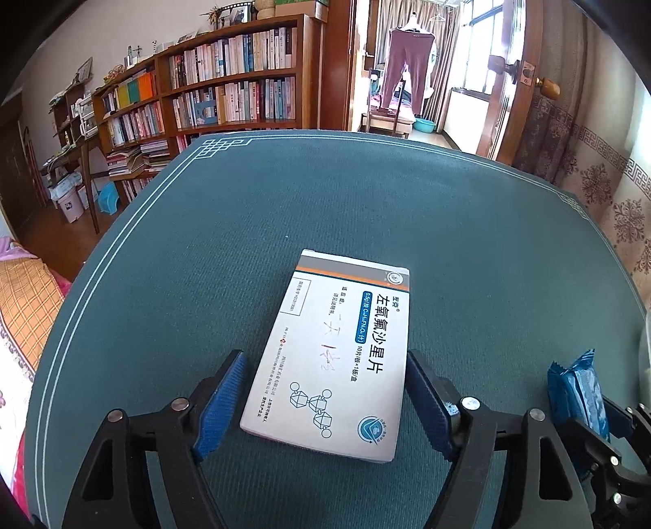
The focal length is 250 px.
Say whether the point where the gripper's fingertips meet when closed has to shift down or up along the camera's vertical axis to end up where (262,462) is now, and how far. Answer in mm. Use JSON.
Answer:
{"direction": "down", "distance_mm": 48}

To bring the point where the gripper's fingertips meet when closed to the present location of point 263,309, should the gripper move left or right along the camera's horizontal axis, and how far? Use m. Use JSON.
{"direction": "left", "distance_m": 0.038}

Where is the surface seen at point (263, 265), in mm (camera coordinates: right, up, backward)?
(-43, 14, -166)

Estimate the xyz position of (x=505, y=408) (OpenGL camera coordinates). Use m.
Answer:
(0.104, -0.071, -0.106)

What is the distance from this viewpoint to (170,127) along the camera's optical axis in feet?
3.21

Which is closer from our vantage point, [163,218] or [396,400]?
[396,400]

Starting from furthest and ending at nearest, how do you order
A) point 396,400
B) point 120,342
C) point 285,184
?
point 285,184 > point 120,342 > point 396,400

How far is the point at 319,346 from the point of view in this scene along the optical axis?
0.11 m

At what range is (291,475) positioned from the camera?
9.1 centimetres

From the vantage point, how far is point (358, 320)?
119mm

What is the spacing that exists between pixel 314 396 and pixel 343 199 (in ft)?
0.57

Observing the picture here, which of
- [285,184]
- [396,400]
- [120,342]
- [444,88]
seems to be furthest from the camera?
[444,88]

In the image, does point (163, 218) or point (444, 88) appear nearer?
point (163, 218)

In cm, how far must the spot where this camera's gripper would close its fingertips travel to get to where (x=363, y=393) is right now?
3.8

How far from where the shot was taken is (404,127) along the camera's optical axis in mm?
2524

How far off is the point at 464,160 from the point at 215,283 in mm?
372

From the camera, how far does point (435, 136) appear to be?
2.96 meters

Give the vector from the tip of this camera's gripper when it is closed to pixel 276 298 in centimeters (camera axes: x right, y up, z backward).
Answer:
(-3.1, 2.7, -2.0)

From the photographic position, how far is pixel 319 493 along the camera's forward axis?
0.09 m

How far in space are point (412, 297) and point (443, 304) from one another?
0.02m

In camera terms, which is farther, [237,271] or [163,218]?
[163,218]

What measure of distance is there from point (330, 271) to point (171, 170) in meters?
0.29

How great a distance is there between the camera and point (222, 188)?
0.748 feet

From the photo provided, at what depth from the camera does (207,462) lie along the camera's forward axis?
8.9 centimetres

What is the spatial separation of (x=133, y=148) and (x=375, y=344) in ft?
6.21

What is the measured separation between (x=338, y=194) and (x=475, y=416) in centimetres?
20.5

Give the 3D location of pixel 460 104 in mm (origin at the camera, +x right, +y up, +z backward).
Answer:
(1872, 2564, -2466)
